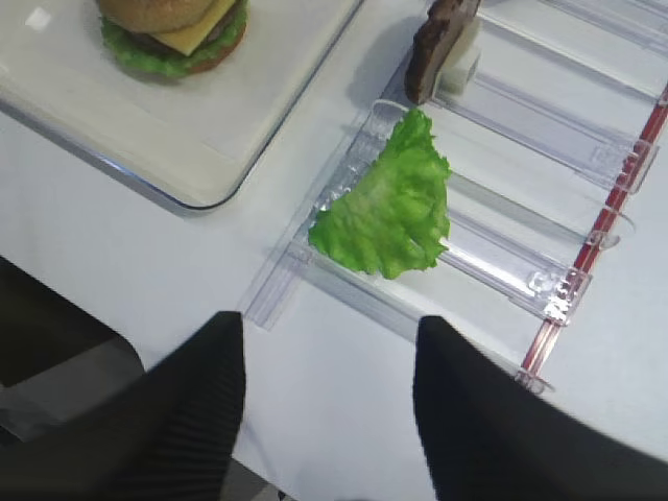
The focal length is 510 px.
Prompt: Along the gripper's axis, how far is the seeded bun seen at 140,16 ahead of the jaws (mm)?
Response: About 258 millimeters.

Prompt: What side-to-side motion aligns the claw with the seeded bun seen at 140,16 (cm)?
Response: Left: 13 centimeters.

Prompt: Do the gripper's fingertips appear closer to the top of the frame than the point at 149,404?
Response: Yes.

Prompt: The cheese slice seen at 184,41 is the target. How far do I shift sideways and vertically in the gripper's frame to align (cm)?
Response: Left: 10 centimeters; up: 6 centimeters.

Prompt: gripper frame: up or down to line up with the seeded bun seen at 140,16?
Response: Up.

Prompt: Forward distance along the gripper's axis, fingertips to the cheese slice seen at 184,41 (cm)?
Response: About 26 centimeters.

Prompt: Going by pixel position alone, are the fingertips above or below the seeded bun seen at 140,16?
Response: Below.

